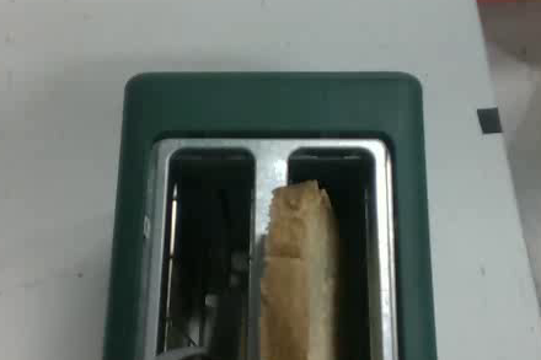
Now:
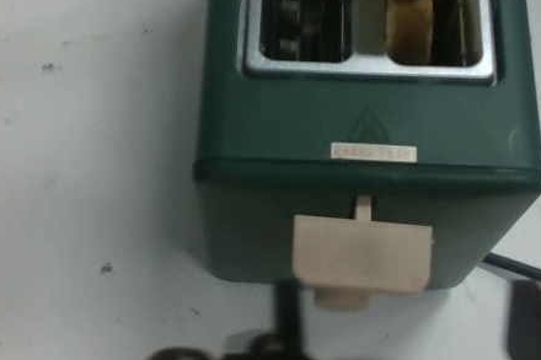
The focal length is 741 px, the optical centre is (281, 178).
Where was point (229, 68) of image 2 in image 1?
out of view
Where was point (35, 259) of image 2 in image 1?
out of view
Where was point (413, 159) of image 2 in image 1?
out of view
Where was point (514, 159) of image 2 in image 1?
out of view
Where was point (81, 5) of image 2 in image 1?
[13, 247]
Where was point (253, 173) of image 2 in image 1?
out of view
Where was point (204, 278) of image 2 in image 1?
out of view
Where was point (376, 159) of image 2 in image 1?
out of view
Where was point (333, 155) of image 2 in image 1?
out of view
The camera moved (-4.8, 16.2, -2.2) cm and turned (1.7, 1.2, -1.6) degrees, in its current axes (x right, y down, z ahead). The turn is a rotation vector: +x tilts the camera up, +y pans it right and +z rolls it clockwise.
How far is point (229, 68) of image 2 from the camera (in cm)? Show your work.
Same point in image 1: out of view, so can't triangulate
Estimated depth: about 27.4 cm
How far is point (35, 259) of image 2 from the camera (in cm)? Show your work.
Same point in image 1: out of view, so can't triangulate
Estimated depth: about 41.2 cm
